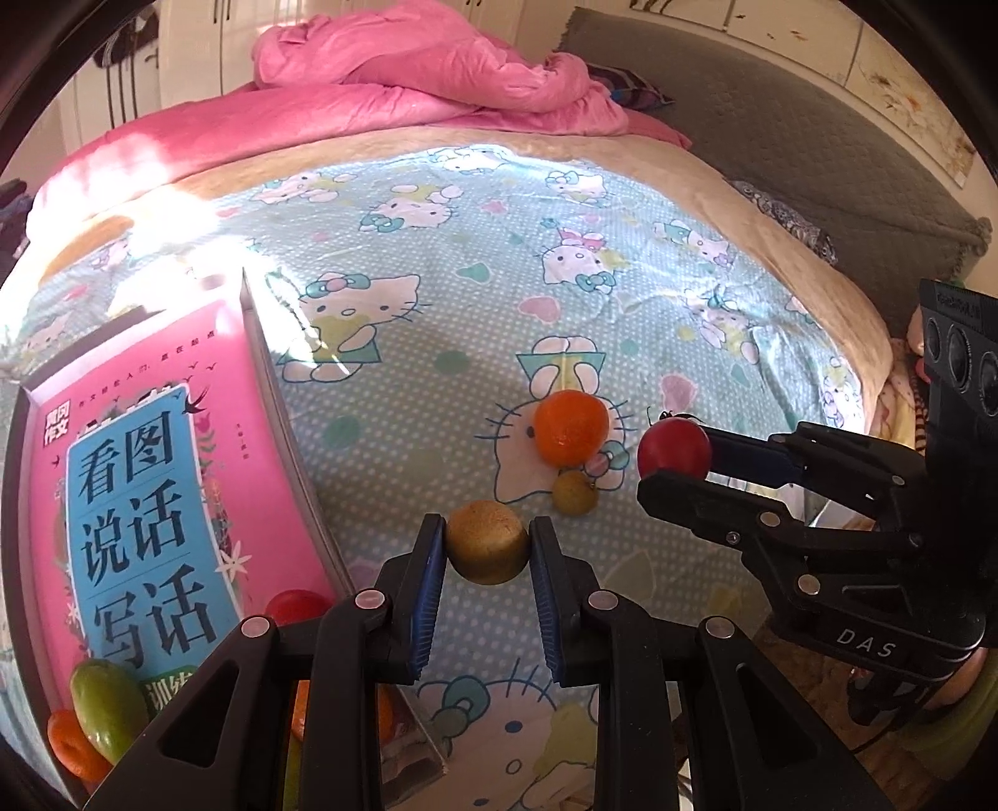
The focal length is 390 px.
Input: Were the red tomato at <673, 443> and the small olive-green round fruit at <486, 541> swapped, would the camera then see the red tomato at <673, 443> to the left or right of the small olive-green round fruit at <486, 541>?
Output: left
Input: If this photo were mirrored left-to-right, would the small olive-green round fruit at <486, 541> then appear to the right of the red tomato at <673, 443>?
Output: yes
